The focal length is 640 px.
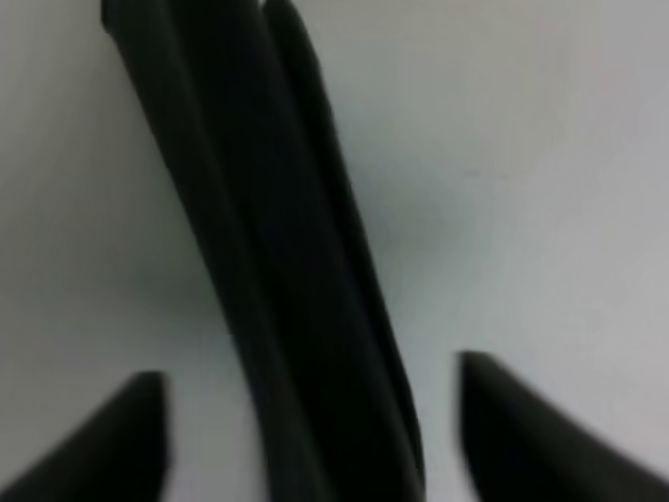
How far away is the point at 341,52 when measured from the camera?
0.20m

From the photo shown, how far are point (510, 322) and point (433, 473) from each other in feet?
0.17

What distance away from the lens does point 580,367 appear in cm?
19.8

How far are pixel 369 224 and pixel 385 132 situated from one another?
2.9 cm

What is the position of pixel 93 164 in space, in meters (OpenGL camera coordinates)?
(-0.074, 0.030, -0.195)

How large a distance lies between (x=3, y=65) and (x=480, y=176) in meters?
0.15

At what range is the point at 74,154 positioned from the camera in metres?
0.20

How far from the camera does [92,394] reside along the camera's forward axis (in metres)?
0.19

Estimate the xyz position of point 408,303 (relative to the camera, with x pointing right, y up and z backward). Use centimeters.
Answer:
(2.1, -1.2, -19.7)

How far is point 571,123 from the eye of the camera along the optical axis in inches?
7.93

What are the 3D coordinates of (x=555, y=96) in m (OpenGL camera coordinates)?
(0.067, 0.052, -0.202)

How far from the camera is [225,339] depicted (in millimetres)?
193

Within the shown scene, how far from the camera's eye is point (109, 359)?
0.632ft

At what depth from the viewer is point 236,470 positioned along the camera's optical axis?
0.19 meters

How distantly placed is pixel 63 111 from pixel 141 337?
0.237 feet

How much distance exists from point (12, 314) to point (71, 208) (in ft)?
0.12

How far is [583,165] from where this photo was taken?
201mm

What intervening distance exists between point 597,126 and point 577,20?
0.03 metres
